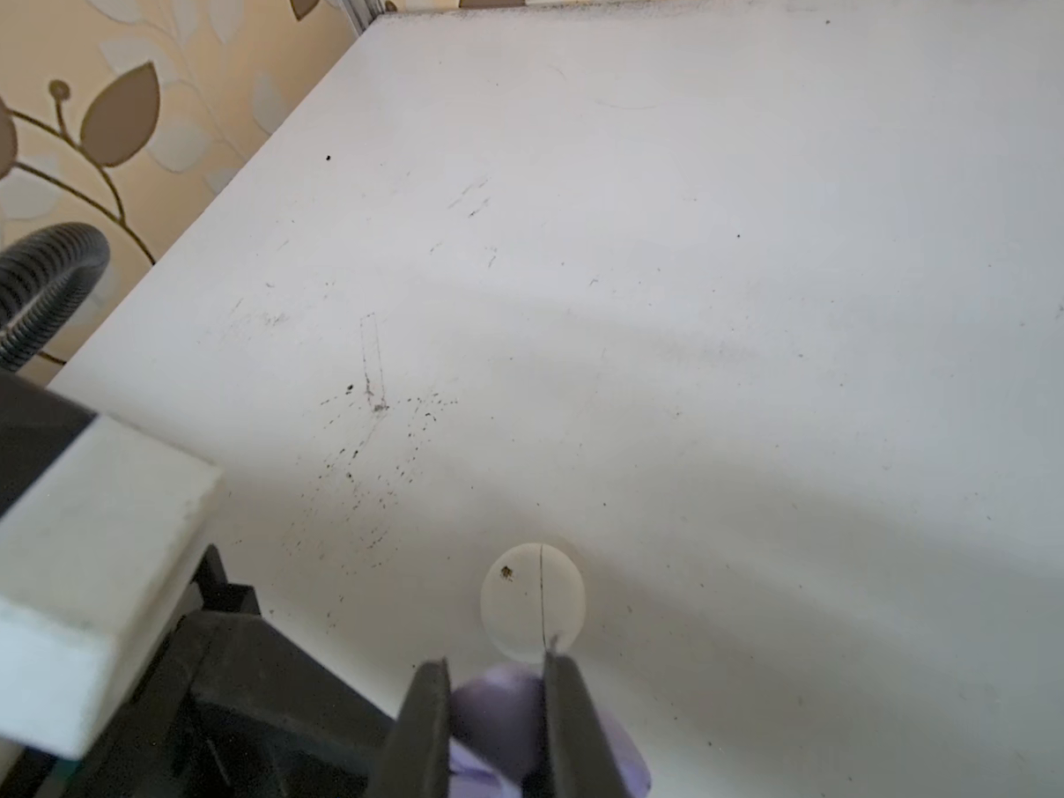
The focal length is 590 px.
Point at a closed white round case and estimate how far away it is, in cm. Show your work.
Position in the image: (534, 600)
Edge pixels: (480, 603), (586, 603)
Apparent size = 586 - 480 = 106 px
Physical size: about 4.9 cm
Distance from the camera = focal length * physical size / apparent size = 590 * 4.9 / 106 = 27.3 cm
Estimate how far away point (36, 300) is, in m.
0.116
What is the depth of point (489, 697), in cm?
9.1
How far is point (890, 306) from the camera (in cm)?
31.4
